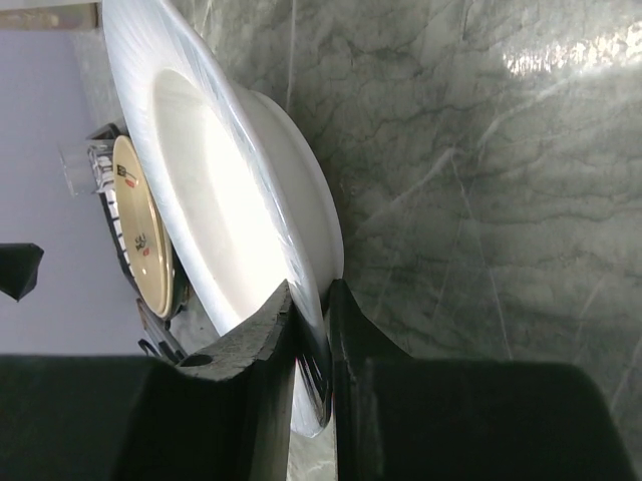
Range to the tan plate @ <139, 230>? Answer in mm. Roughly 386 millimeters
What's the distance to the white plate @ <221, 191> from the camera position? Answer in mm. Roughly 205 millimeters
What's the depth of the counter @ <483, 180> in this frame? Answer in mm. Roughly 101 millimeters
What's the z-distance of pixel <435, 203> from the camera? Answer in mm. Roughly 115 millimeters
